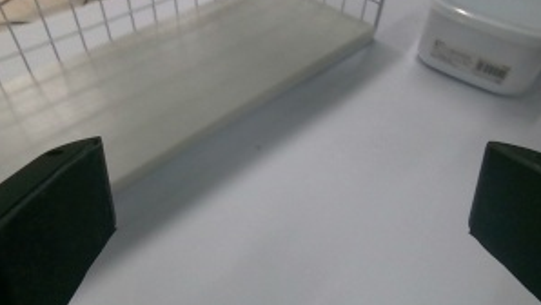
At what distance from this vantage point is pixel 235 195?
0.27 metres

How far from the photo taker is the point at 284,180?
279 mm

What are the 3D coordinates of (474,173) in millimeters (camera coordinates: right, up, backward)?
(153, -16, -296)

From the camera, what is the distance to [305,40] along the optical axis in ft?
1.25

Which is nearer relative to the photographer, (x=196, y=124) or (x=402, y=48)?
(x=196, y=124)

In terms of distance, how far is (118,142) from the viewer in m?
0.28

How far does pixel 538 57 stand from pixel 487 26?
4.9 centimetres

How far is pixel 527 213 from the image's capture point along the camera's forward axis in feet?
0.26

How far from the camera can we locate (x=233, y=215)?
25.5 cm

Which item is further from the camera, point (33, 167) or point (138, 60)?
point (138, 60)

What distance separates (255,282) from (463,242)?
0.14 m

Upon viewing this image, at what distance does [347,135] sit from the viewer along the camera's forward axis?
0.32 meters

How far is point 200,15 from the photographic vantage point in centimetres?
40.7

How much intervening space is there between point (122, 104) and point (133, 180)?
0.07 metres

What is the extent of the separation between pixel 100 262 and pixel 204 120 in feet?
0.40

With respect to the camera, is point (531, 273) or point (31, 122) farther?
point (31, 122)

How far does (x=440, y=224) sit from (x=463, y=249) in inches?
0.84

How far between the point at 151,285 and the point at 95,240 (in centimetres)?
14.7

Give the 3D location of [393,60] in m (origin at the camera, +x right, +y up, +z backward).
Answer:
(0.121, 0.091, -0.396)

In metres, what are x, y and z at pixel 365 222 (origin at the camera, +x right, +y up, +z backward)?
(0.062, -0.046, -0.258)

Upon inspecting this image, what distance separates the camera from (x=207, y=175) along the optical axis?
0.28 meters

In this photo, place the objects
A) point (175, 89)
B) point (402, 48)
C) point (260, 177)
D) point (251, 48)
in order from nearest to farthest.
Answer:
point (260, 177), point (175, 89), point (251, 48), point (402, 48)

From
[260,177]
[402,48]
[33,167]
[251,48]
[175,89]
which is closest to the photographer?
[33,167]
